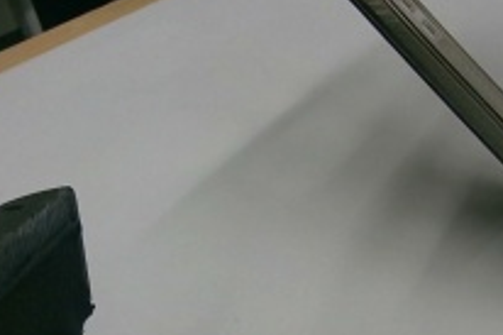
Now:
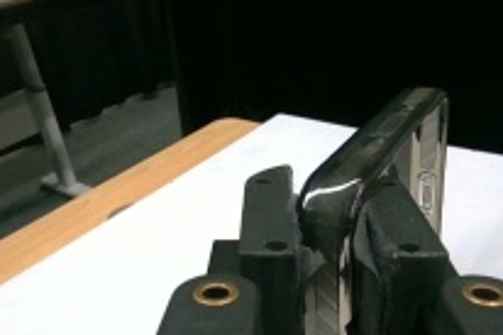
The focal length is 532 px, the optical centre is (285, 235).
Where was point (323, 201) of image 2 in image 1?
moved
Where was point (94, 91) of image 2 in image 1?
out of view
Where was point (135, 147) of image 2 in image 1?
hidden
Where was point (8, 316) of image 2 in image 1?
out of view
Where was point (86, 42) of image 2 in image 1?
out of view
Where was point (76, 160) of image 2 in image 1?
hidden
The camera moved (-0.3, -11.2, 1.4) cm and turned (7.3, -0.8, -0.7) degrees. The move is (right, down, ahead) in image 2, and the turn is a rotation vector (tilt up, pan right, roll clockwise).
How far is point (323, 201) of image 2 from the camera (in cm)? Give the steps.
Same point in image 1: it moved, so can't triangulate
Depth by eye ~ 9.4 cm
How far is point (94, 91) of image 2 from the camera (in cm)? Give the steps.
Same point in image 1: out of view, so can't triangulate
Depth by eye ~ 234.8 cm
